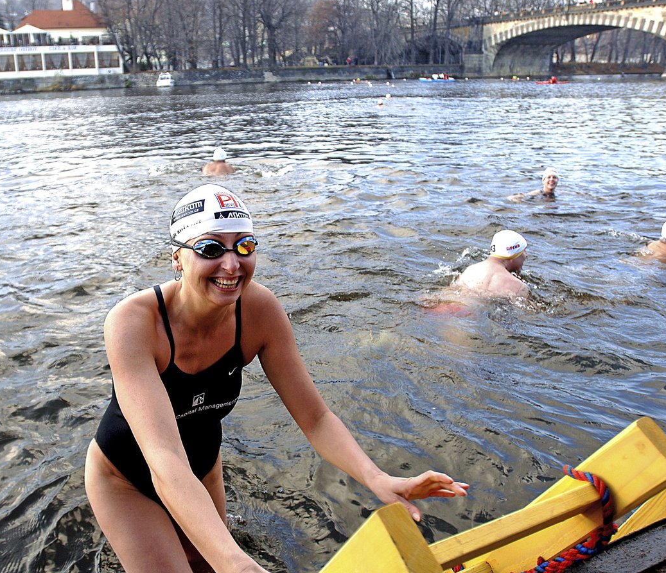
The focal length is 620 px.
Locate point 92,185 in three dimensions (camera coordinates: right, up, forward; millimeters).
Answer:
(-5807, 2447, 15053)

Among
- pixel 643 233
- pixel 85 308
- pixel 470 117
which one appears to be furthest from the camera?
pixel 470 117

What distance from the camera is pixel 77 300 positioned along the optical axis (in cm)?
783

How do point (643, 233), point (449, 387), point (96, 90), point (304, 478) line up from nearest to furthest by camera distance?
point (304, 478)
point (449, 387)
point (643, 233)
point (96, 90)

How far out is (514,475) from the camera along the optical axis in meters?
4.43

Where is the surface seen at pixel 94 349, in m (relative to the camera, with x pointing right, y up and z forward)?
(-2.47, -0.65, 6.46)

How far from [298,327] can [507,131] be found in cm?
2165

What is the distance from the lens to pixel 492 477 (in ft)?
14.6

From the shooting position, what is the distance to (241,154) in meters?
19.4

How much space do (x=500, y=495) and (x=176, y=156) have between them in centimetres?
1679

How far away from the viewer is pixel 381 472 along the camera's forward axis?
272cm

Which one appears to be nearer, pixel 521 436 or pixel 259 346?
pixel 259 346

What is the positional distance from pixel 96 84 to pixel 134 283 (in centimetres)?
6666

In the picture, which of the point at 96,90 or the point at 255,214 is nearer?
the point at 255,214

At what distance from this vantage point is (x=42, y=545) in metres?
3.81

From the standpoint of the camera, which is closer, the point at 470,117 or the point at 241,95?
the point at 470,117

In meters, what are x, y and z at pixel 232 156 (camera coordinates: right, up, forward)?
(-3.10, 4.01, 19.21)

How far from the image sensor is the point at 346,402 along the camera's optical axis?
5.53m

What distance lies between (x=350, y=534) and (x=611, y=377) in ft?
10.7

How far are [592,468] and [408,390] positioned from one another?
3183 millimetres

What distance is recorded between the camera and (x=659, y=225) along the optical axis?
11.2 meters

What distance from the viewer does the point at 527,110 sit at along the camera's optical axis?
117 ft

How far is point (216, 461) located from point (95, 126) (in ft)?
94.3
